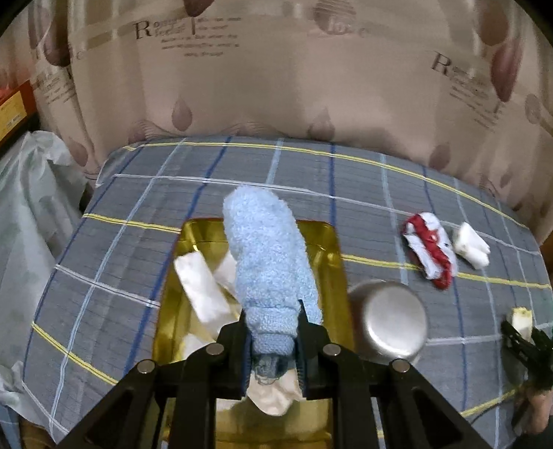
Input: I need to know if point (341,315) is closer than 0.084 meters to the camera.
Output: No.
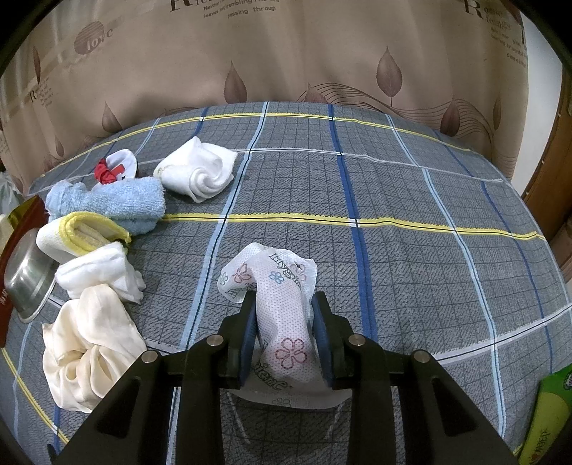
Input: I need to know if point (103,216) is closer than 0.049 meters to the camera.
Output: No.
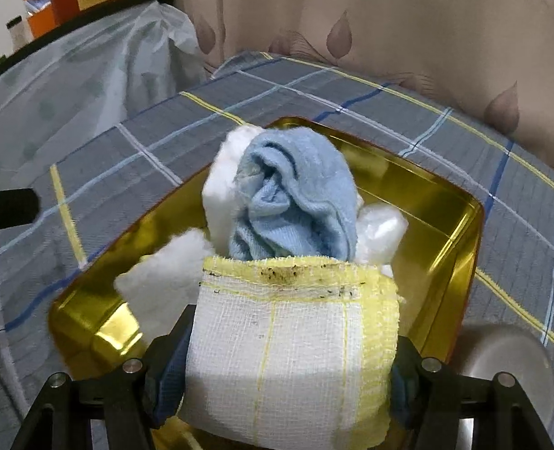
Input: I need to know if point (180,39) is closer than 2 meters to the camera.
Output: Yes.
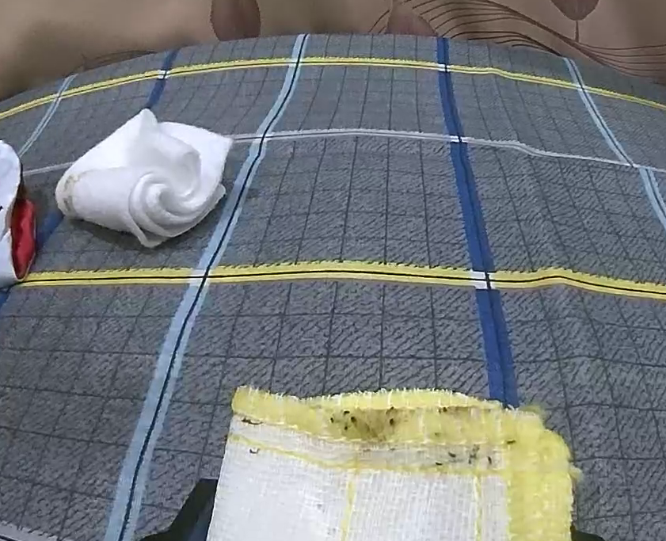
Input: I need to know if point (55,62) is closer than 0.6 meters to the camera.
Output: Yes.
